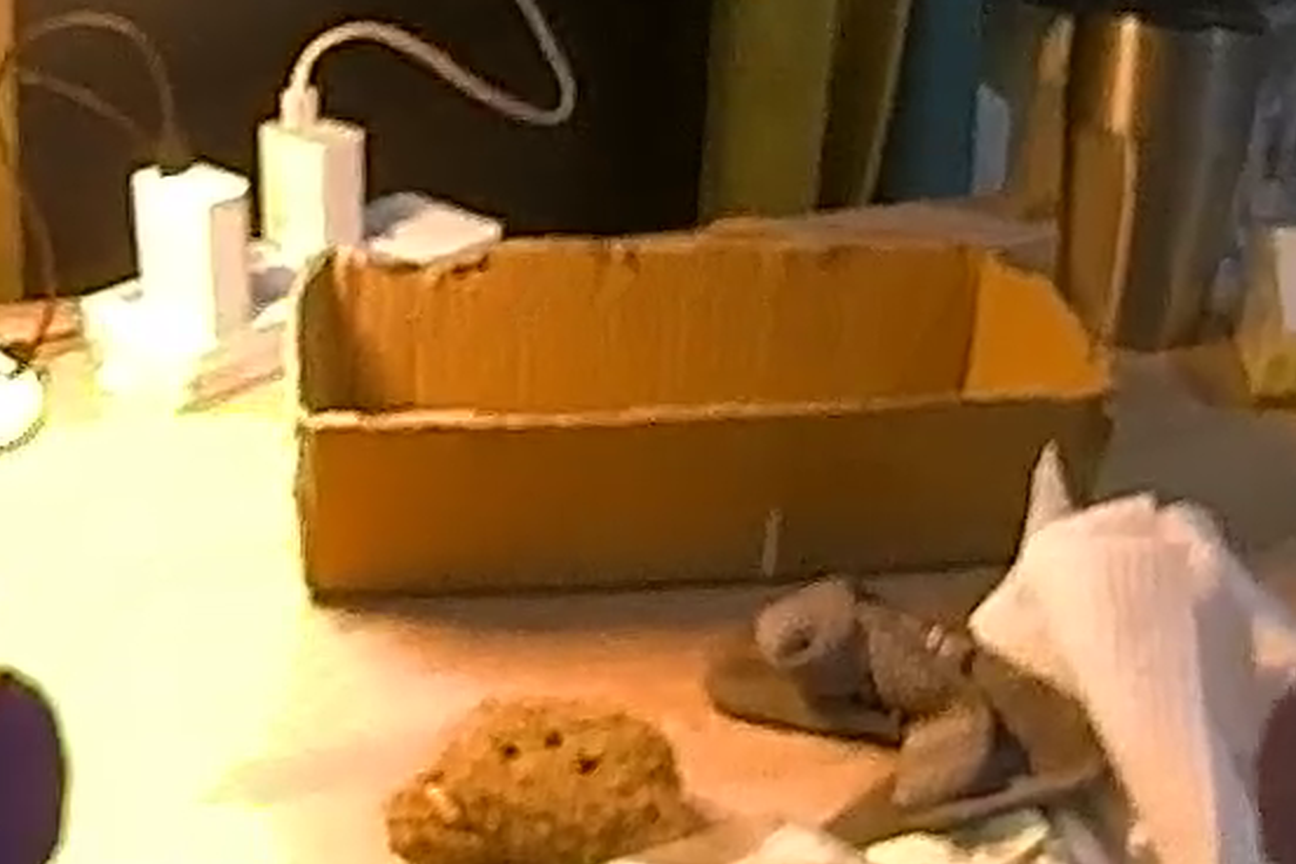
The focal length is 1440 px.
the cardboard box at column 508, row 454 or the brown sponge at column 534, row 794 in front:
brown sponge
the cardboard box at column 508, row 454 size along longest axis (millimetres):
248
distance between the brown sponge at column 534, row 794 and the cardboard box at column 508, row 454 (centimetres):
11.6
